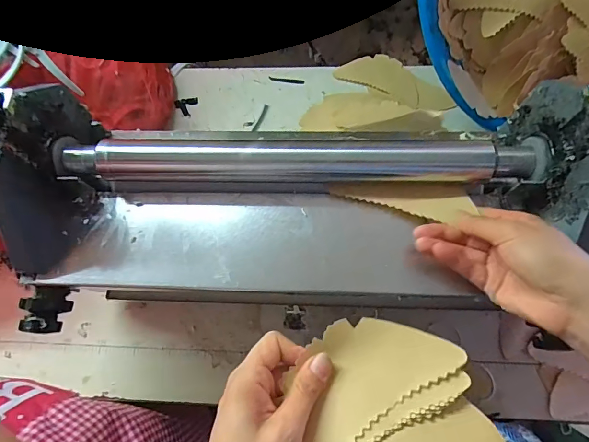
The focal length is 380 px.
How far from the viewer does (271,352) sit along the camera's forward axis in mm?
282

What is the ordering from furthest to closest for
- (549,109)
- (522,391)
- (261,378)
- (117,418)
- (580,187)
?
1. (522,391)
2. (117,418)
3. (549,109)
4. (580,187)
5. (261,378)

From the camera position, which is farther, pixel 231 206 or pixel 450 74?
pixel 450 74

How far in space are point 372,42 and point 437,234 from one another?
0.647 meters

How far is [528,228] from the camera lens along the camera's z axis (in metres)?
0.283

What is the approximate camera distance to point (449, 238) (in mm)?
337

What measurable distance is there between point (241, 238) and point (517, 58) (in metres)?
0.456

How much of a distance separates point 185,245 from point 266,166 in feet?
0.370

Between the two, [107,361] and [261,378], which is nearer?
[261,378]

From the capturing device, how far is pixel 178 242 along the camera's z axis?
37.7cm

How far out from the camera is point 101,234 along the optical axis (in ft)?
1.255

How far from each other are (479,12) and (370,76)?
0.185 metres

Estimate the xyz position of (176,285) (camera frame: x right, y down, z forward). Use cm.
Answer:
(-11.5, 6.3, 36.7)

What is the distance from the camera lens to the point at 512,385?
501 millimetres

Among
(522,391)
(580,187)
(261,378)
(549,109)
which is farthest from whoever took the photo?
(522,391)

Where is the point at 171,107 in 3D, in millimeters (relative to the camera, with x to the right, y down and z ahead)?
(-206, -189, 625)

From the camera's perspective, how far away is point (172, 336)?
536mm

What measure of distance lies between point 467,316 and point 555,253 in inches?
11.12

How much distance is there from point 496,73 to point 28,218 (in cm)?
60.4

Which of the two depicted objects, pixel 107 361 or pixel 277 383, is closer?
pixel 277 383

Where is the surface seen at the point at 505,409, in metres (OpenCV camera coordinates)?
(0.271, 0.242, 0.495)

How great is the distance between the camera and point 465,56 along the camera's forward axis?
0.534m

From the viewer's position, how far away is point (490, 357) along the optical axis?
0.511 meters
